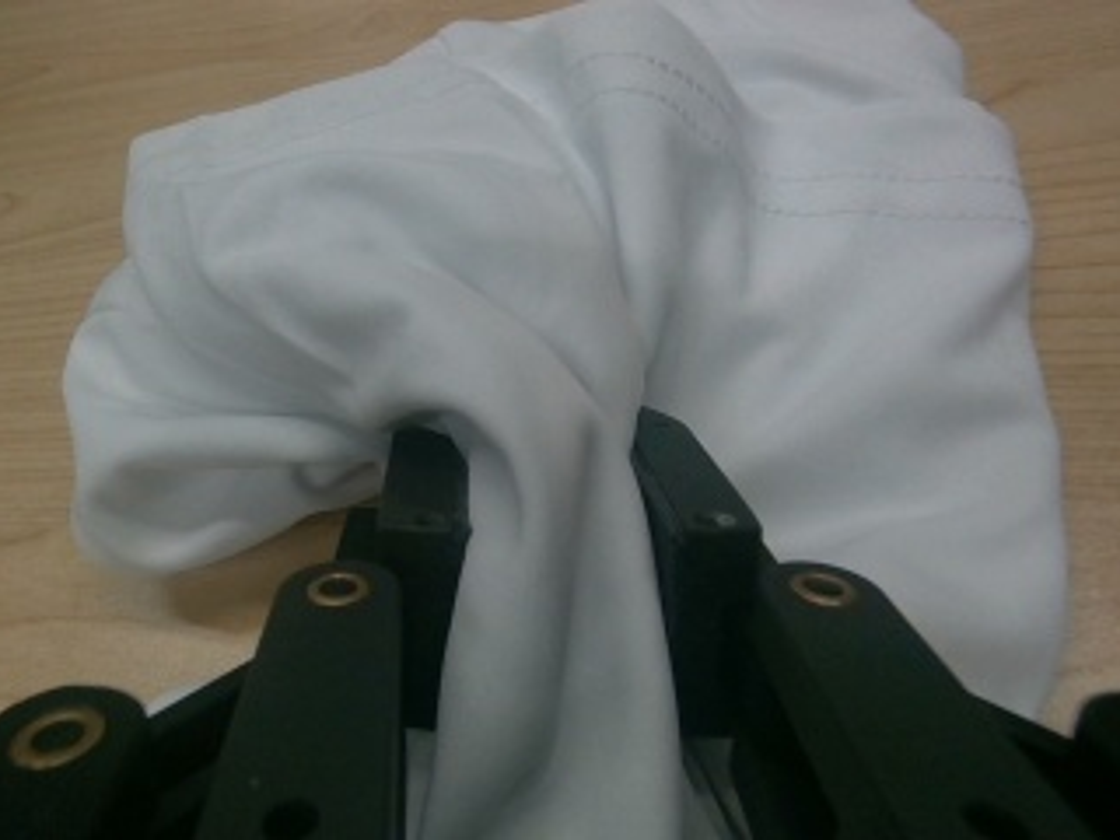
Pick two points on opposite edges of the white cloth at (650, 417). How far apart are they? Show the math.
Physical span ≈ 12.3 cm
Endpoints: (77, 486), (1037, 372)
Span in pixels = √((1037 - 77)² + (486 - 372)²) = 967 px
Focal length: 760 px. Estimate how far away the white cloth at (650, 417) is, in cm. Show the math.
Distance from the camera = focal length · physical span / span in pixels = 760 · 12.3 / 967 = 9.7 cm
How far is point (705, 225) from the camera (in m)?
0.107
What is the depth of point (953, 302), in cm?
10.2
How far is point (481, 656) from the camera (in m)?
0.073
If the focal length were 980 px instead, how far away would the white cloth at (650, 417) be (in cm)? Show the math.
Distance from the camera = focal length · physical span / span in pixels = 980 · 12.3 / 967 = 12.5 cm
